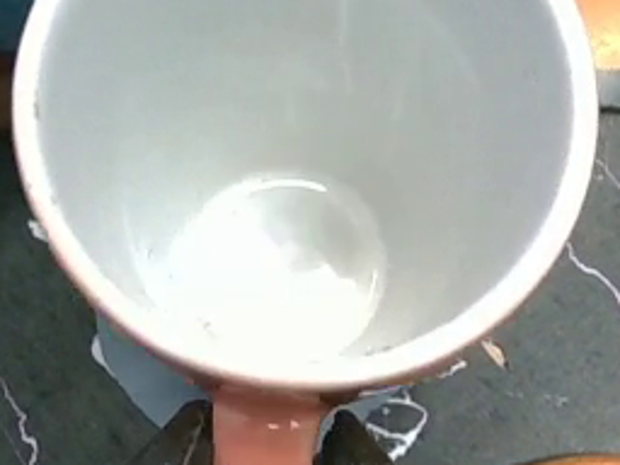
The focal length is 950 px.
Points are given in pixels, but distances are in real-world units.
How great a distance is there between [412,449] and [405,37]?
0.088 meters

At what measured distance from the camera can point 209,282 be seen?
0.582 ft

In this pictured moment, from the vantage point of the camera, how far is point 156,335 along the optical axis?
4.15 inches

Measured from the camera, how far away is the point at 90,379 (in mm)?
195

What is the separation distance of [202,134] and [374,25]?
3.4cm

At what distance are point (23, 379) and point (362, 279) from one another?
0.075 m

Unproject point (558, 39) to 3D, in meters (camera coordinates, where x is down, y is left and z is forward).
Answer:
(-0.024, -0.031, 0.121)

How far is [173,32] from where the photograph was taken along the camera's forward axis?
0.453 ft

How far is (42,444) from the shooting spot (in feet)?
0.631

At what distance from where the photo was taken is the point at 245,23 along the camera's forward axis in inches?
5.75

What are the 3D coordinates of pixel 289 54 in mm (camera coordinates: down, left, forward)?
(-28, 3, 153)

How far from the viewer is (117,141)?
0.451ft

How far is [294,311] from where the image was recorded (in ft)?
0.575

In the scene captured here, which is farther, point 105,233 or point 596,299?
point 596,299

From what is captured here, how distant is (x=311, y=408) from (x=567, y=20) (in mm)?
58

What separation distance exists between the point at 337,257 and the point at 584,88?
0.071 meters

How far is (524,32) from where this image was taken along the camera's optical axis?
0.127m

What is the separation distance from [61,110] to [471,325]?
56 mm

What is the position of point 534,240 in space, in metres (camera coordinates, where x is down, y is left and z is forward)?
(0.001, -0.026, 0.112)
